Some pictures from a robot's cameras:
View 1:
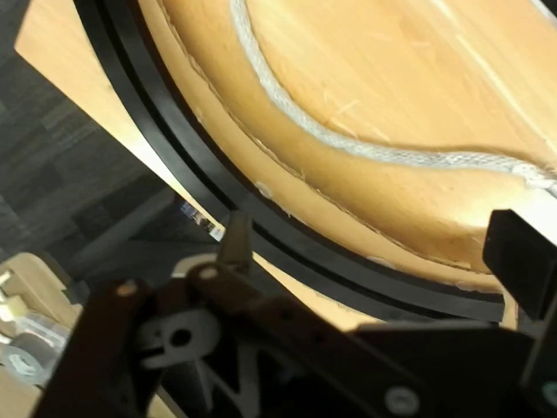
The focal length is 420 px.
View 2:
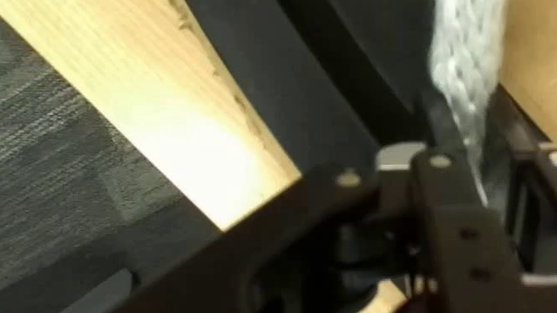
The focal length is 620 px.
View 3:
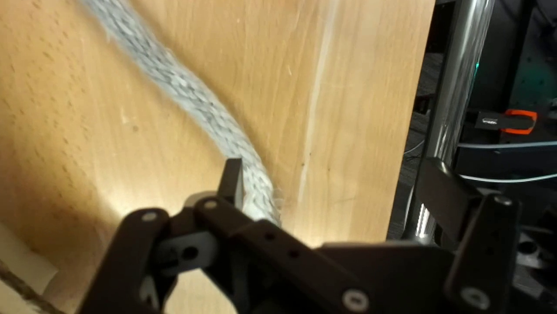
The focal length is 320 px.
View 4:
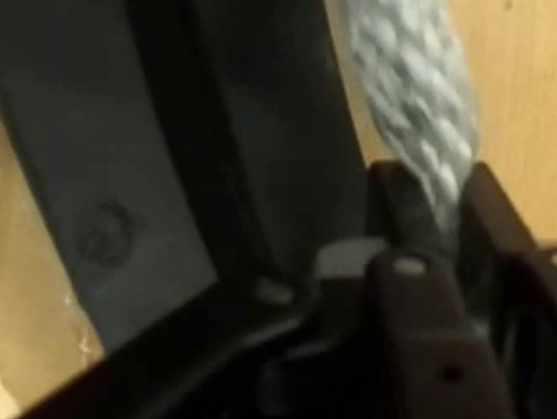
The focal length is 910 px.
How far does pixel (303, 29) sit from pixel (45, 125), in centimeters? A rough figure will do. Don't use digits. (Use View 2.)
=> one hundred seventeen centimetres
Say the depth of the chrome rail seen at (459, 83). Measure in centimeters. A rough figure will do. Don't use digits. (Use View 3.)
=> twenty-six centimetres
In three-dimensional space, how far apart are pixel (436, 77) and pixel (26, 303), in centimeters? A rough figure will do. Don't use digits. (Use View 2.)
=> one hundred thirty-two centimetres
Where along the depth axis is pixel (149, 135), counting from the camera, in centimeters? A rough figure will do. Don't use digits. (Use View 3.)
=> nineteen centimetres
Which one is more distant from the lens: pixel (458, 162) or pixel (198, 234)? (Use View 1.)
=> pixel (198, 234)
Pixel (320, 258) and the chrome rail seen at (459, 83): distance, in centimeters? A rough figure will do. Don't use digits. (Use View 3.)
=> twenty-four centimetres
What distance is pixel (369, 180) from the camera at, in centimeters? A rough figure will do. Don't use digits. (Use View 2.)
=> twelve centimetres
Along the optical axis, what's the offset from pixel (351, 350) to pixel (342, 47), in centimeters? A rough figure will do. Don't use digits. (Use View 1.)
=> thirty-nine centimetres
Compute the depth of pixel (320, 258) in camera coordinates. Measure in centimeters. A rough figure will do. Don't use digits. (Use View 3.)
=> eight centimetres
